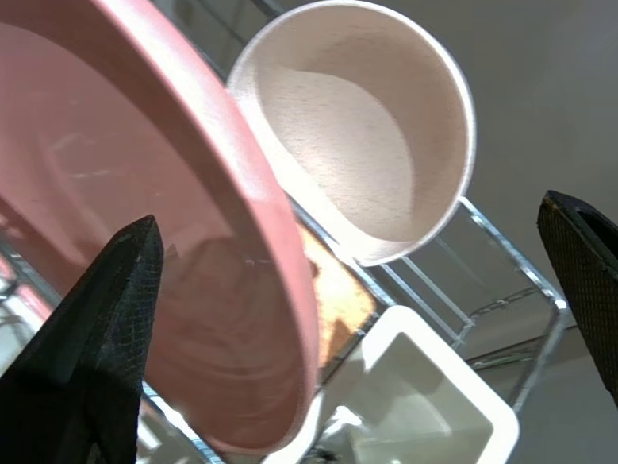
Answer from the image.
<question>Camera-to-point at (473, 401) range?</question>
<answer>22.4cm</answer>
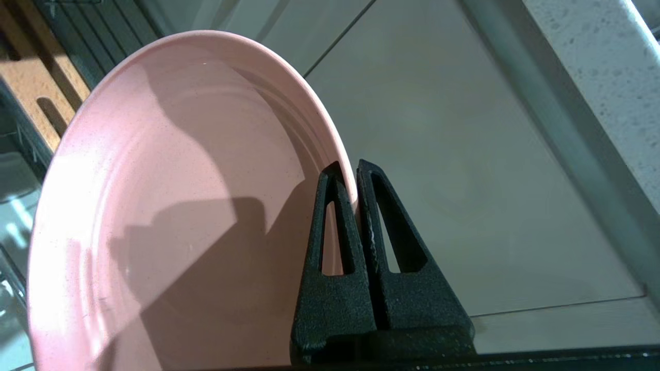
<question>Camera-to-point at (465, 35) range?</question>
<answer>26.3cm</answer>
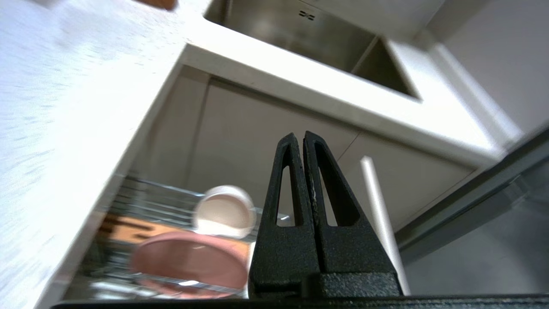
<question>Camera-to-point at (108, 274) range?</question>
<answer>45.4cm</answer>
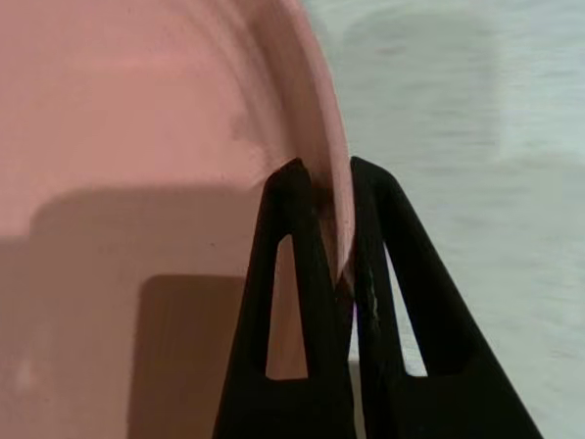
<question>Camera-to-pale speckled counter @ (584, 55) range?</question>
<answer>19.6cm</answer>
